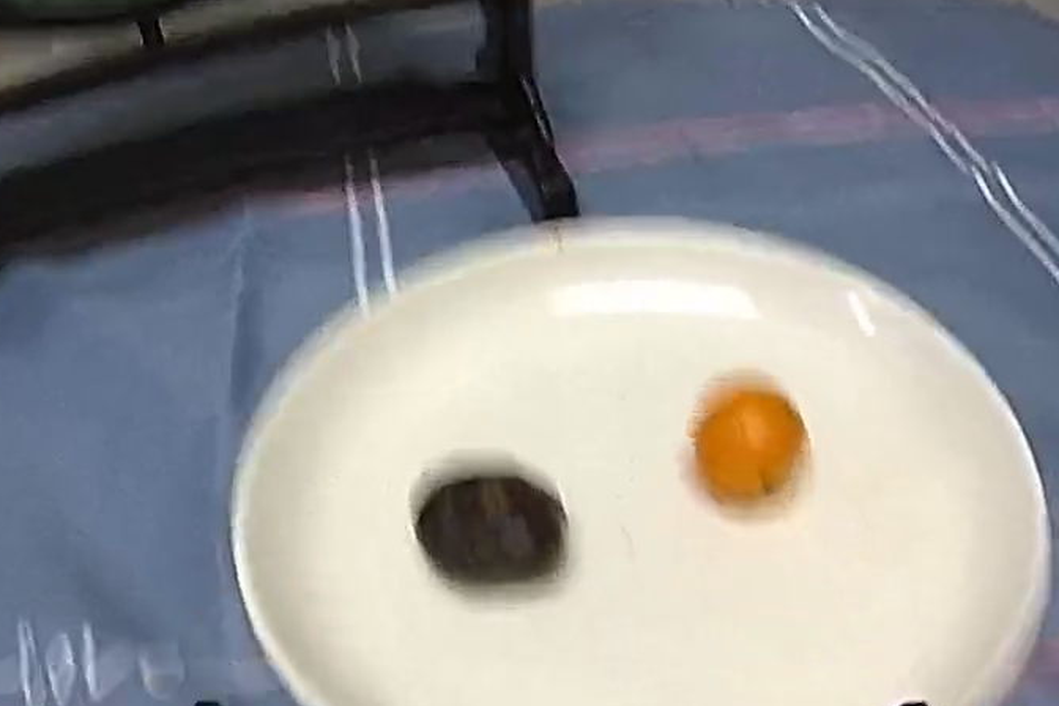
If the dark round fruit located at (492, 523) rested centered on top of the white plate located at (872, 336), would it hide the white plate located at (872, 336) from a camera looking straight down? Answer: No
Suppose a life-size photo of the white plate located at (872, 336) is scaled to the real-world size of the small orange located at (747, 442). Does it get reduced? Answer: Yes
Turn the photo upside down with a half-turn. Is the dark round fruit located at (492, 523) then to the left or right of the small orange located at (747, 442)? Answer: Right
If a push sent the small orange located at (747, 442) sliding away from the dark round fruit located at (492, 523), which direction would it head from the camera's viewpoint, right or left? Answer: Right
